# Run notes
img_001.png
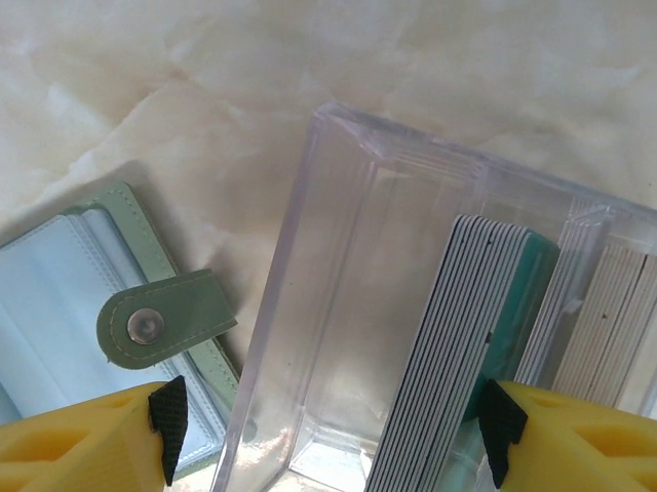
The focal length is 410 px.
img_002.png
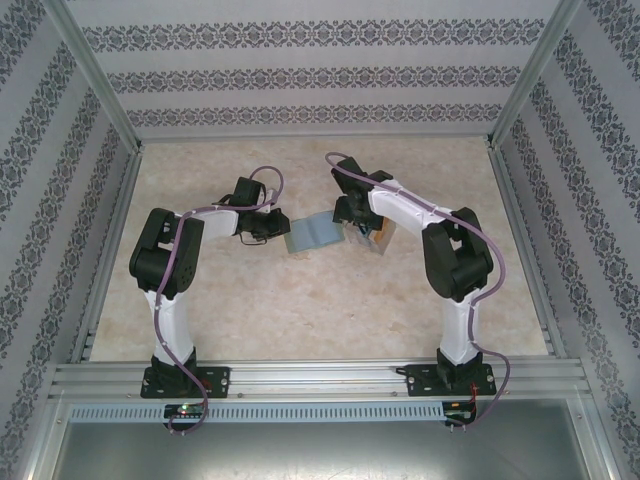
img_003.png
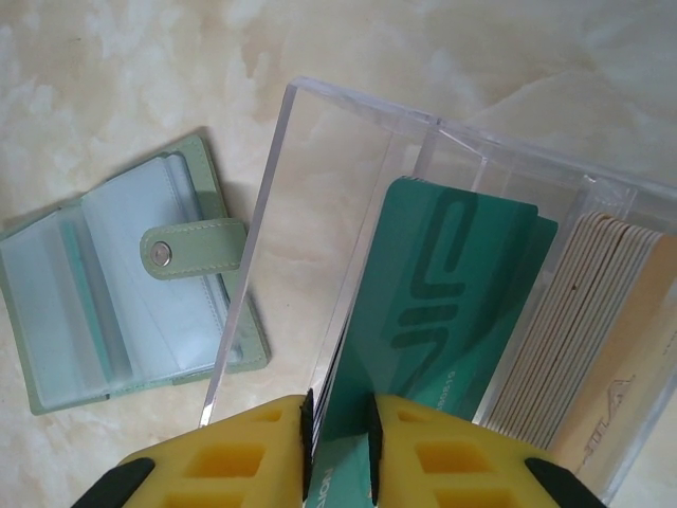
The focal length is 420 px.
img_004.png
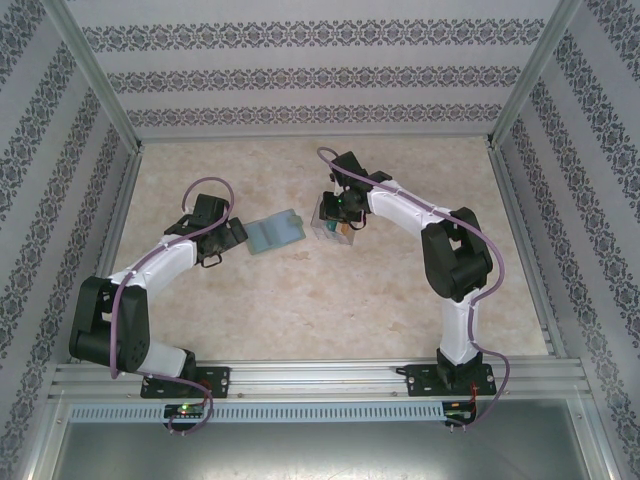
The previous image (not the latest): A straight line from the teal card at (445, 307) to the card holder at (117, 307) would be 6.7in long.
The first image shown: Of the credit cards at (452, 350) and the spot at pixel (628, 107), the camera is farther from the spot at pixel (628, 107).
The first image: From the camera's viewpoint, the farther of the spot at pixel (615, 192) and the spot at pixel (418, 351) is the spot at pixel (615, 192).
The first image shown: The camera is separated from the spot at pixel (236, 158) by 5.5in.
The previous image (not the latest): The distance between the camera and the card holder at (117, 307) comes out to 7.9in.
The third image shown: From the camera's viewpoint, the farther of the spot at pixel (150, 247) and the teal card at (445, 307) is the spot at pixel (150, 247).
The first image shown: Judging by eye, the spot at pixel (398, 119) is 5.4in from the camera.
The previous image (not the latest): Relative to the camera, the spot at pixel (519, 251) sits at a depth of 4.1in.
